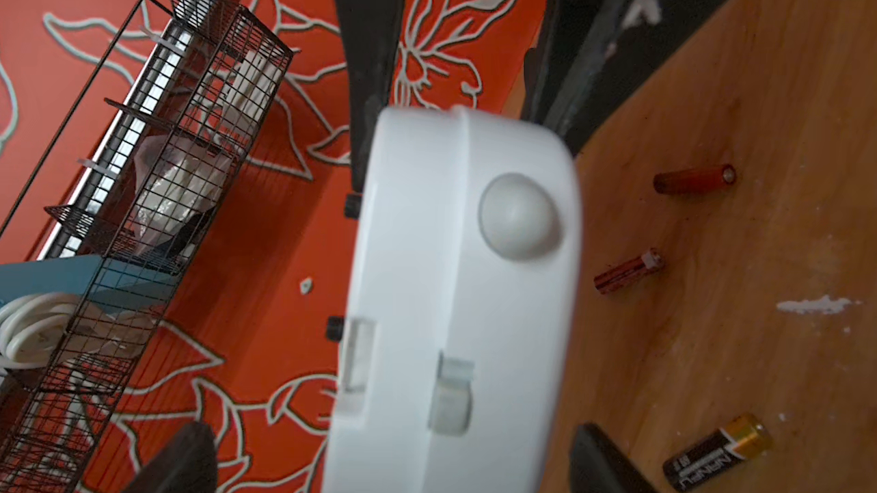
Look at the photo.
Starting from the middle of the photo, should the arm slide right or left to avoid the red battery at (704,179)?
1: right
2: left
2: left
If you stood beside the camera facing the same way as the lens, which side is the red battery at (704,179) on, left or right?
1: right
2: left
1: right
Suppose a haze effect is added that grows stronger toward the bottom of the picture; which of the red battery at (704,179) or the black-and-gold AA battery at (741,438) looks hazier?
1: the red battery
2: the black-and-gold AA battery
2: the black-and-gold AA battery
